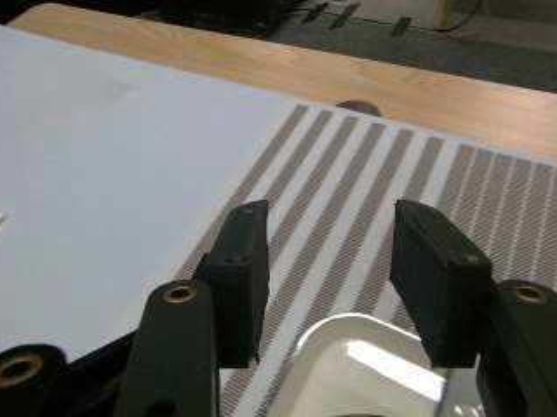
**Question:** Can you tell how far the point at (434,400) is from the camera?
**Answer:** 18.1 cm.

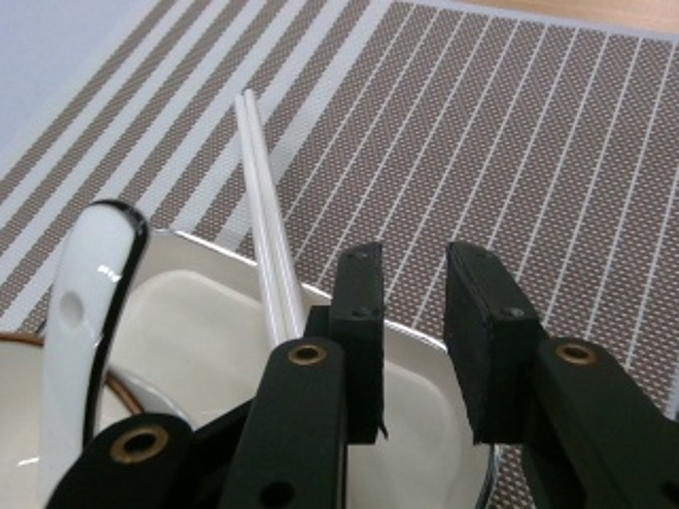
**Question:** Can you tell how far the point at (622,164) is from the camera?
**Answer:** 15.9 cm.

